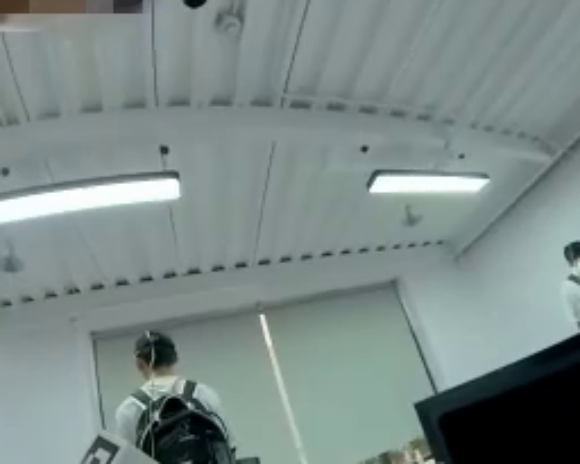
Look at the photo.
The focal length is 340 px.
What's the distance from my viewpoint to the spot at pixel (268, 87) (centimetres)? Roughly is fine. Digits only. 199
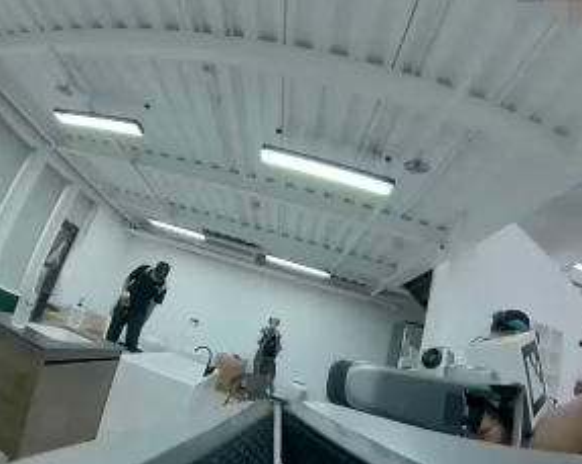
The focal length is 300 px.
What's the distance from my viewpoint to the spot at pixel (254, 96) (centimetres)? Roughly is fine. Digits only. 242
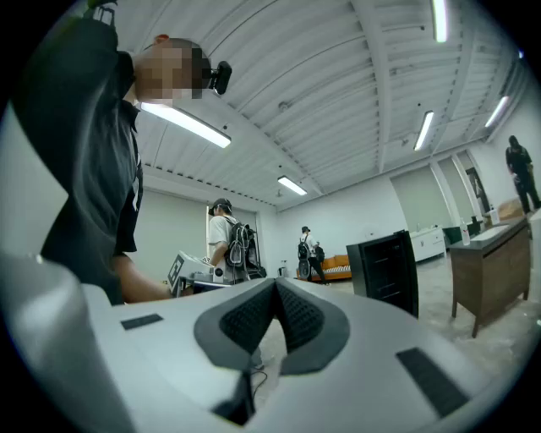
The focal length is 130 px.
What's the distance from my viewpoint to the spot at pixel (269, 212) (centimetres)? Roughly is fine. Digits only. 456
